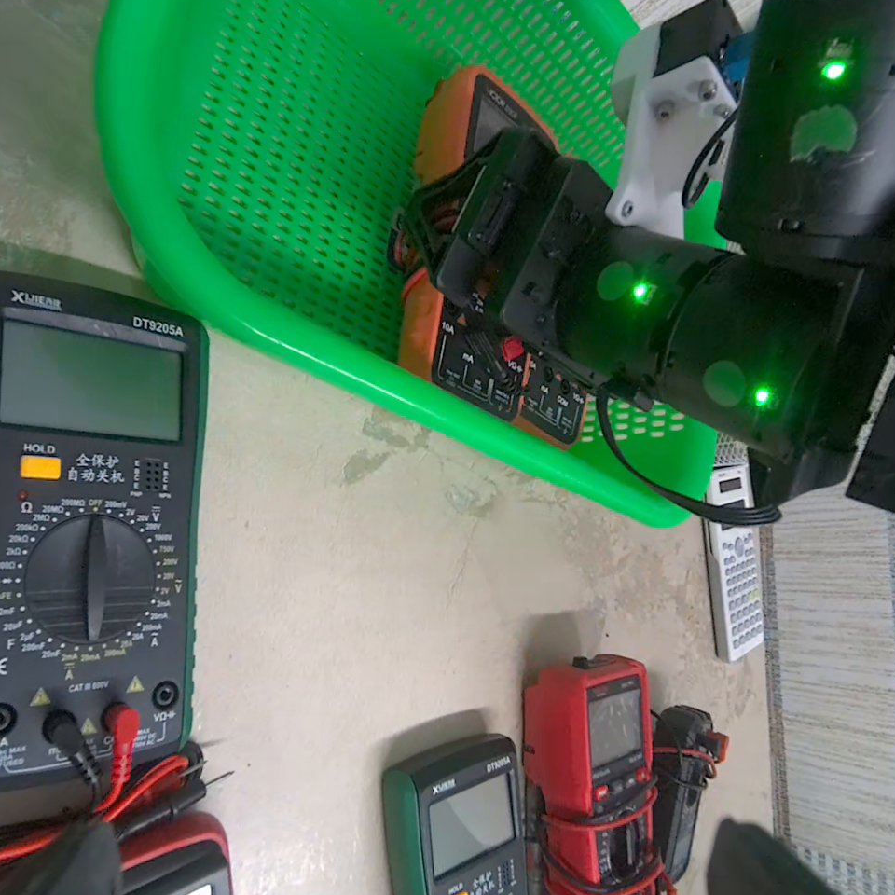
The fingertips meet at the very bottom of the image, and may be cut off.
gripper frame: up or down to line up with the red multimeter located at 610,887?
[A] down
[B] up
A
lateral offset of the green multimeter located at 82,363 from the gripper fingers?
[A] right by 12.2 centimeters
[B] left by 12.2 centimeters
B
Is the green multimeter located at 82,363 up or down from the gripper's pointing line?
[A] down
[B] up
B
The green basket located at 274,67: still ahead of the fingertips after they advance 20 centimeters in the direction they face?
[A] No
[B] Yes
B
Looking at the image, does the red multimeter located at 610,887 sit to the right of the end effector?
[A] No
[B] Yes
B
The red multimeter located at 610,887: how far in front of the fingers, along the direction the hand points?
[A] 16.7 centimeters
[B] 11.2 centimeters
A
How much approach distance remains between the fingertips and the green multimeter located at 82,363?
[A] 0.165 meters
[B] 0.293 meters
A
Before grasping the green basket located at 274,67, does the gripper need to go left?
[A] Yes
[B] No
A
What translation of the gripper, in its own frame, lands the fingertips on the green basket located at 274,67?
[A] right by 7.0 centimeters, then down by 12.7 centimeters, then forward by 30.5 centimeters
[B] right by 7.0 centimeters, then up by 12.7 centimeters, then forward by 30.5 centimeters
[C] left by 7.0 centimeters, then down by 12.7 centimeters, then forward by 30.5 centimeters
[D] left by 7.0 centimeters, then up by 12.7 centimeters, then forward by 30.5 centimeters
D
